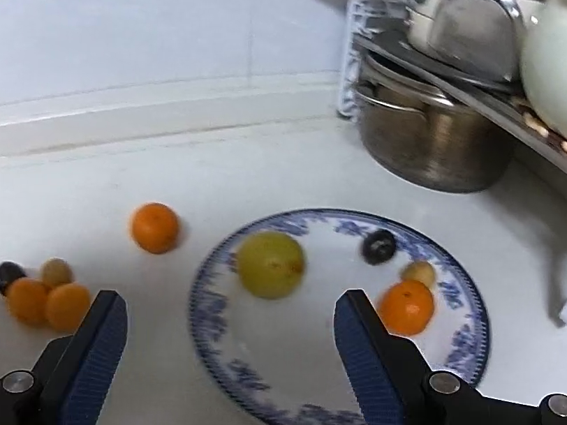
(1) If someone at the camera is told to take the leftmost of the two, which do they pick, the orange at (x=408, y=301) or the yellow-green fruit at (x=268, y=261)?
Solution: the yellow-green fruit
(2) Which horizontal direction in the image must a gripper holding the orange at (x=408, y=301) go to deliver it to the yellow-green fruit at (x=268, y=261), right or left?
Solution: left
